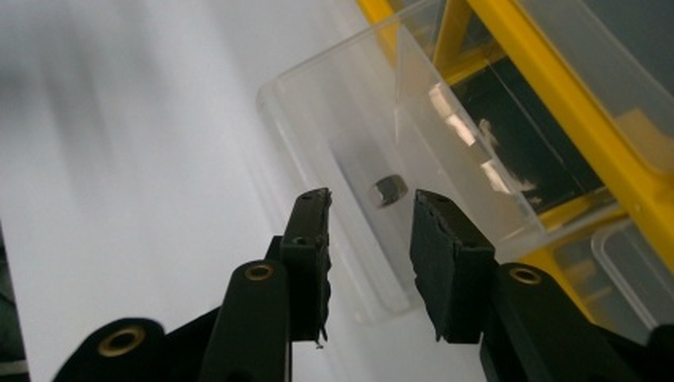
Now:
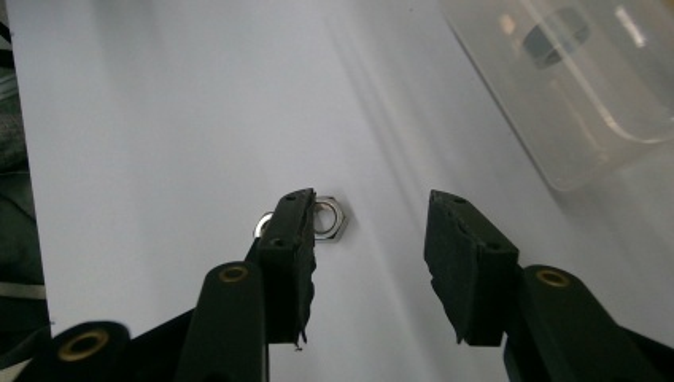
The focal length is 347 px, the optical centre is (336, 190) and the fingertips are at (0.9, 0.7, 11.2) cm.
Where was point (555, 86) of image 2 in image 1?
[389, 223]
